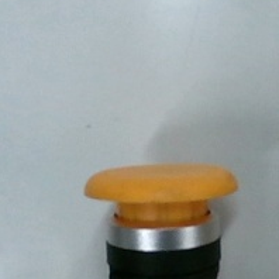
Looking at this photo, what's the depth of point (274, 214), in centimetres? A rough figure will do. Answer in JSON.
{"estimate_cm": 17}
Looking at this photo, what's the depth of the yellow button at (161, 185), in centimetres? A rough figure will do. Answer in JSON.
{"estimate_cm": 13}
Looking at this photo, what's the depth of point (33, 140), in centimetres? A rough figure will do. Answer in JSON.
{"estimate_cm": 18}
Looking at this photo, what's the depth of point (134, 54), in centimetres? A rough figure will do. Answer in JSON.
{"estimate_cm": 17}
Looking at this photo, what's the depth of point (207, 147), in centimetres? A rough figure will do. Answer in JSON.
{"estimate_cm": 17}
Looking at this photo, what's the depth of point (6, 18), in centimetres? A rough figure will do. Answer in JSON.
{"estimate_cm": 18}
